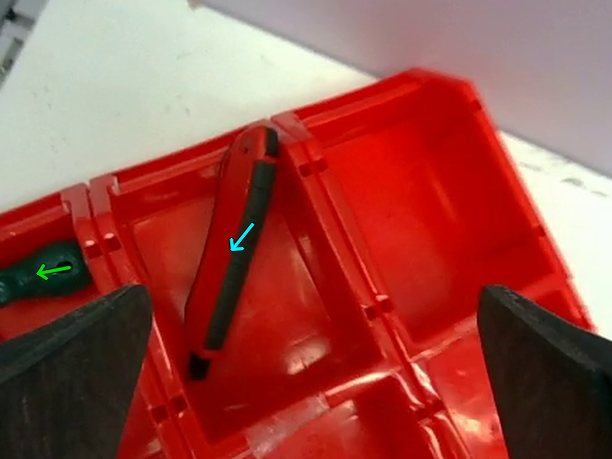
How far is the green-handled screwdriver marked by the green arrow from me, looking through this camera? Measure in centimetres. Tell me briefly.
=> Depth: 31.0 cm.
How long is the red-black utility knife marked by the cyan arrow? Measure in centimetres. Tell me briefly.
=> My estimate is 15.7 cm.
